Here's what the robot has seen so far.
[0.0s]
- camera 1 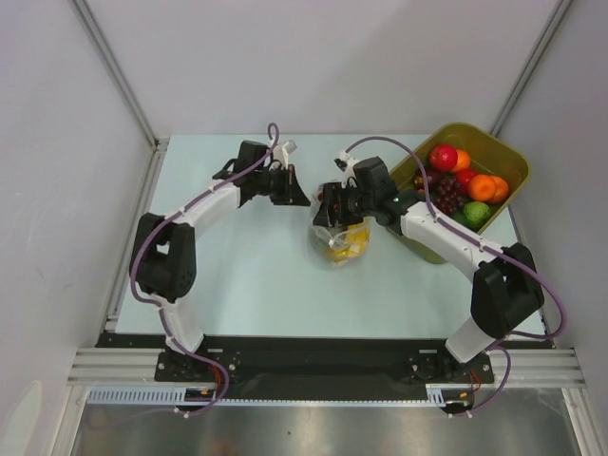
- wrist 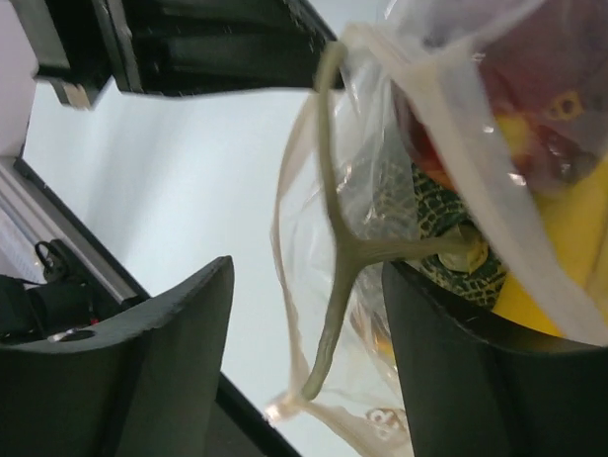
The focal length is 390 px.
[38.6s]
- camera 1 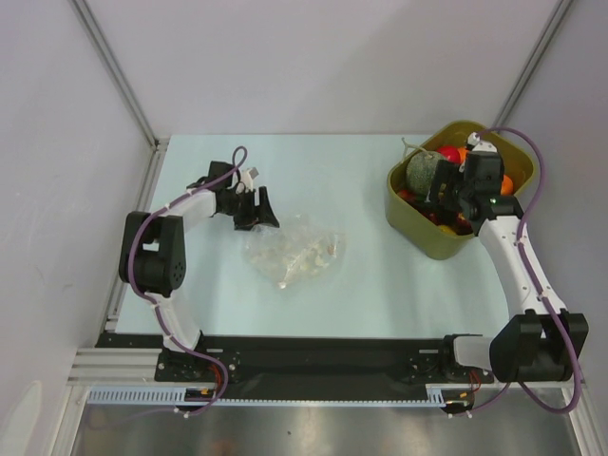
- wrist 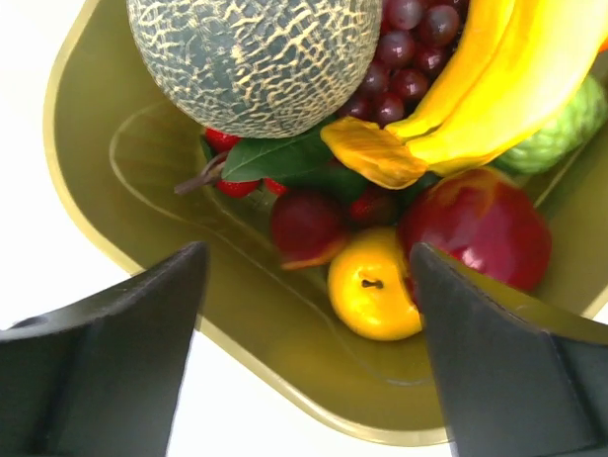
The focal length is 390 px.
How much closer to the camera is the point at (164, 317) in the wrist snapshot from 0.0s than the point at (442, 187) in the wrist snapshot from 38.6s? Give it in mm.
108 millimetres
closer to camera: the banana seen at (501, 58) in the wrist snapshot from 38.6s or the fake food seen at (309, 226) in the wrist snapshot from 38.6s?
the banana
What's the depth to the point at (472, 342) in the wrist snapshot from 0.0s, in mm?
about 73 millimetres
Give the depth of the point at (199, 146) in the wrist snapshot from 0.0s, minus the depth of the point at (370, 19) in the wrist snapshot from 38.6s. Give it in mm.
205 millimetres
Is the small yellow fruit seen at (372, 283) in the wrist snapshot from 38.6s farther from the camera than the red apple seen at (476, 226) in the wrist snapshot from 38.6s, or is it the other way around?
the small yellow fruit
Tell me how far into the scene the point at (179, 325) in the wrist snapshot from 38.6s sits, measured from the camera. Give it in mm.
about 109 millimetres
